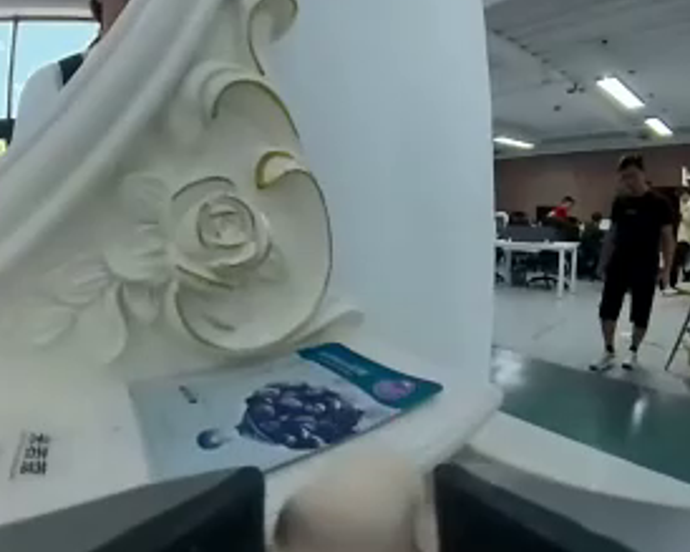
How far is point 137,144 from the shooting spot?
0.19m

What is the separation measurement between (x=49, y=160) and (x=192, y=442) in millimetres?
155

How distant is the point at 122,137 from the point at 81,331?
0.359 feet

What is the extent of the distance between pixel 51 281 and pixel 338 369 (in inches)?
7.00

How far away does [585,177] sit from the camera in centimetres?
460.4

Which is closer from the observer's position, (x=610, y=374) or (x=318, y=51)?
(x=318, y=51)

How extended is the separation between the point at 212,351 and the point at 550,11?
3.26m

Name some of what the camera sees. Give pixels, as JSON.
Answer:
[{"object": "sponge", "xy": [351, 525]}]

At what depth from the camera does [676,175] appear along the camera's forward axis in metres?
4.15

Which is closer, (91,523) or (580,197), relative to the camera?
(91,523)

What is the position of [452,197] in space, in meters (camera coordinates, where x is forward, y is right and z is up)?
(0.438, 0.127, 0.093)

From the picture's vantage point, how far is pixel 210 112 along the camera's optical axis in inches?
8.27

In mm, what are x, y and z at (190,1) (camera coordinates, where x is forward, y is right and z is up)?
(186, -91, 162)

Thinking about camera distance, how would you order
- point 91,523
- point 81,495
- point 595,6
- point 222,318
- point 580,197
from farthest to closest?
point 580,197 → point 595,6 → point 222,318 → point 81,495 → point 91,523

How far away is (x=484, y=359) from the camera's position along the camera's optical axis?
51.7 cm

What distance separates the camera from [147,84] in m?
0.18

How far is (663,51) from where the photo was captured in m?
2.67

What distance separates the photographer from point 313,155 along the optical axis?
0.32m
